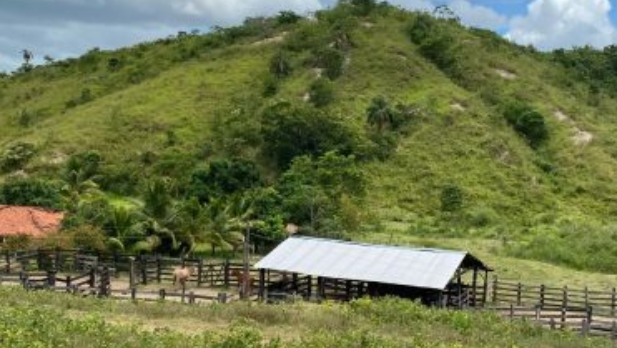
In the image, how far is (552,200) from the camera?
58164mm

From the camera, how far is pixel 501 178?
59.4 m

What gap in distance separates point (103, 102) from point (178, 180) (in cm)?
2334

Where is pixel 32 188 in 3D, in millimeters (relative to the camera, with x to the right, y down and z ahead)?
(-15622, 882, 47781)

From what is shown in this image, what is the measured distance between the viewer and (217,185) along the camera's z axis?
51225mm

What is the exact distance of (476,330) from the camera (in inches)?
791

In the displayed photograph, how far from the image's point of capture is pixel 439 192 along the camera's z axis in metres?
57.7

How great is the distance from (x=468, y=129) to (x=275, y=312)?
45.9 metres

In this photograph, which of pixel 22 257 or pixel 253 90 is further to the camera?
pixel 253 90

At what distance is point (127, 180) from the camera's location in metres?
59.8

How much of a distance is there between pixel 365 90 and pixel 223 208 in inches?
1324

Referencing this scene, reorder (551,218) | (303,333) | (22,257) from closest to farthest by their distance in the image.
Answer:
(303,333) → (22,257) → (551,218)

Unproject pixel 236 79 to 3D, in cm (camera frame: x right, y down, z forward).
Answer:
(-638, -852, 7486)

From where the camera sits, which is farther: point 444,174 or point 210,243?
point 444,174

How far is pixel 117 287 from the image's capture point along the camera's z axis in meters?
32.1

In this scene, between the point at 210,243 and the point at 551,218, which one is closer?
the point at 210,243

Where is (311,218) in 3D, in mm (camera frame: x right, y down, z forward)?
(189, 2374, 43236)

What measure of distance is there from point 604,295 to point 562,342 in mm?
14560

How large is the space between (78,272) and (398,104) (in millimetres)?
38433

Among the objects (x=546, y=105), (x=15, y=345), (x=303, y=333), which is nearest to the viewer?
(x=15, y=345)

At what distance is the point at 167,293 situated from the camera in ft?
86.4

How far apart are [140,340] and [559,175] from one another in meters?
53.2

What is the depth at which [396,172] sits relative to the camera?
197 ft
